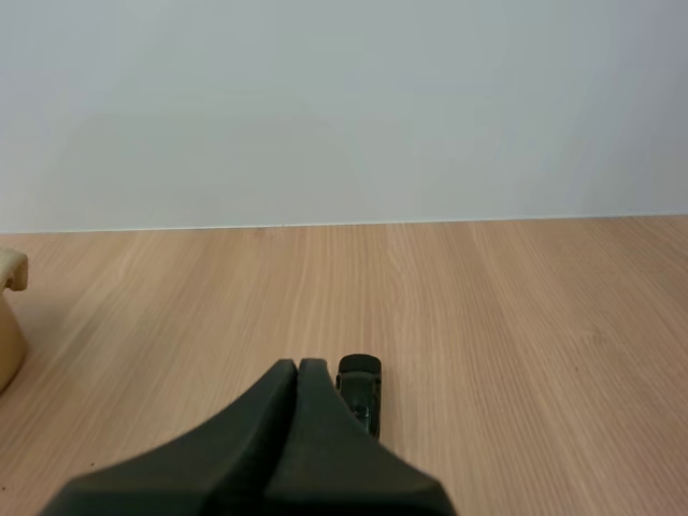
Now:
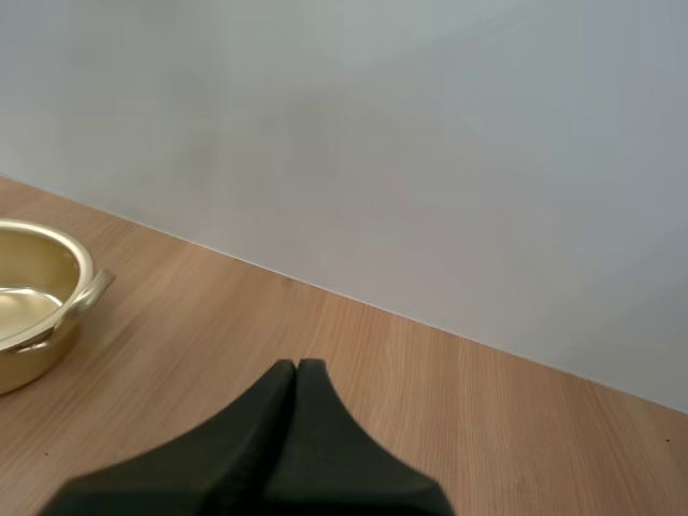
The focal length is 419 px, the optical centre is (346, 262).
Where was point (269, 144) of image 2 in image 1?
[172, 73]
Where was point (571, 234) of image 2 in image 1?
[547, 40]
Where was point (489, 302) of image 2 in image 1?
[485, 166]
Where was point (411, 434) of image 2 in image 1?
[447, 328]
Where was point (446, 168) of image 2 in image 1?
[376, 15]
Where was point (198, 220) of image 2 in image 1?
[138, 201]
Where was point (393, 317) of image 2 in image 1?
[388, 227]
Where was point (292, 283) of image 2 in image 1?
[265, 231]
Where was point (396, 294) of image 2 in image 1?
[380, 198]
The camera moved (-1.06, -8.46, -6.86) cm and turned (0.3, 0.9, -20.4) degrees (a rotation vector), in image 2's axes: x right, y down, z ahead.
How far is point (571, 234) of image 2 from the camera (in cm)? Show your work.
Same point in image 1: (547, 40)
Lens distortion: small
Without the rotation = (547, 40) rotated by (-0.3, -0.9, 20.4) degrees = (602, 126)
Disparity in y = 126 − 234 = -108 px
Pixels from centre = 126 − 262 = -136 px
Depth = (focal length × move down − pixels from centre × move ahead) / disparity = (419 × (-8.46) − (-136) × (-6.86)) / (-108) = (-3544.74 − 932.96) / (-108) = -4477.7 / (-108) = 41.5 cm
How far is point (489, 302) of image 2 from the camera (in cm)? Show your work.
Same point in image 1: (485, 166)
Lens distortion: small
Without the rotation = (485, 166) rotated by (-0.3, -0.9, 20.4) degrees = (502, 222)
Disparity in y = 222 − 302 = -80 px
Pixels from centre = 222 − 262 = -40 px
Depth = (focal length × move down − pixels from centre × move ahead) / disparity = (419 × (-8.46) − (-40) × (-6.86)) / (-80) = (-3544.74 − 274.4) / (-80) = -3819.14 / (-80) = 47.7 cm
